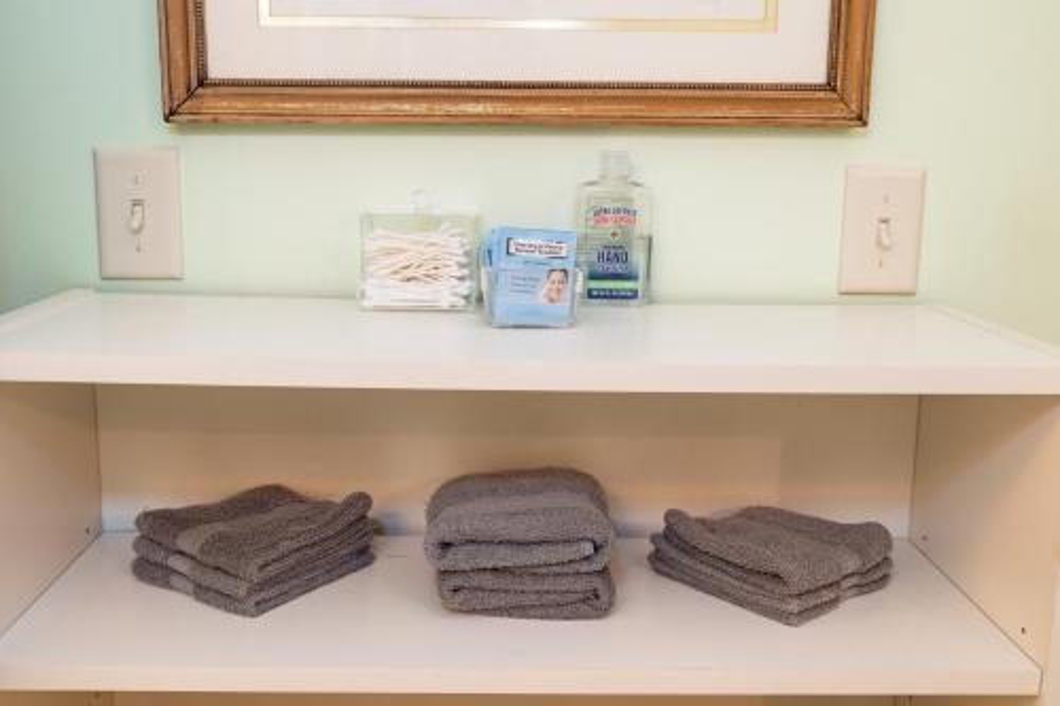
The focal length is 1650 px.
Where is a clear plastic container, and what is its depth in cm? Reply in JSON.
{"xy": [418, 261], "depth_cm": 141.0}
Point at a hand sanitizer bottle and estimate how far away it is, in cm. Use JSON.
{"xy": [615, 234], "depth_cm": 143.7}
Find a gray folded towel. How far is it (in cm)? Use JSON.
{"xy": [261, 590], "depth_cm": 133.4}
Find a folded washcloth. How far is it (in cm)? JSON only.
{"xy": [274, 573], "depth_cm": 134.2}
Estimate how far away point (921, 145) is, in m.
1.468
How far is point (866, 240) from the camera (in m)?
1.477
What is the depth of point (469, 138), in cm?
145.6
